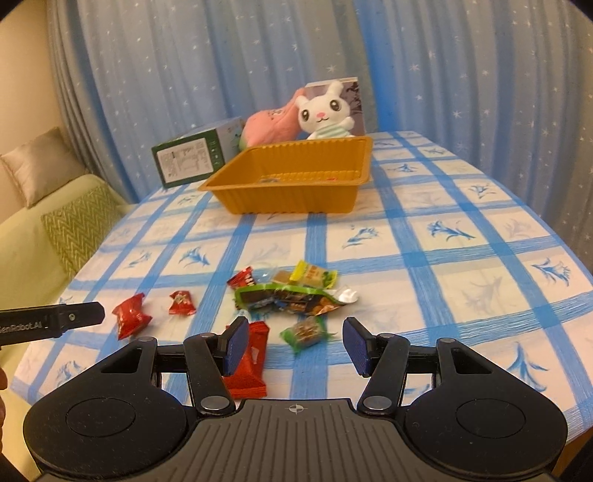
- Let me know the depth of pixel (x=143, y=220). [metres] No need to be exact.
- About 0.55 m from the camera.
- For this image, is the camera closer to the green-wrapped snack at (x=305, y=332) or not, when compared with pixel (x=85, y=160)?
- yep
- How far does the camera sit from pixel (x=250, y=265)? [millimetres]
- That's 348 mm.
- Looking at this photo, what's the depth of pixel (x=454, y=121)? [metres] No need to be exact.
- Roughly 0.70 m.
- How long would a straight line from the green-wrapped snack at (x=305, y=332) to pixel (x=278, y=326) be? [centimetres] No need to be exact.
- Approximately 4 cm.
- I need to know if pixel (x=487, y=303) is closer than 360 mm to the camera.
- yep
